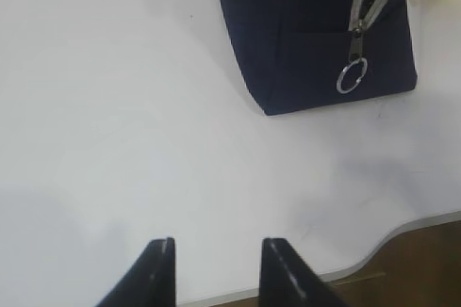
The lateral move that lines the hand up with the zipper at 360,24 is 11 centimetres to the right.
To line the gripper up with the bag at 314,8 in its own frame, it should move 7 centimetres to the right and 5 centimetres up.
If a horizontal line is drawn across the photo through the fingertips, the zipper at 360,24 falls above it.
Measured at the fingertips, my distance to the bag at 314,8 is 27 centimetres.
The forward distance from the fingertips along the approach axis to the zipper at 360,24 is 26 centimetres.
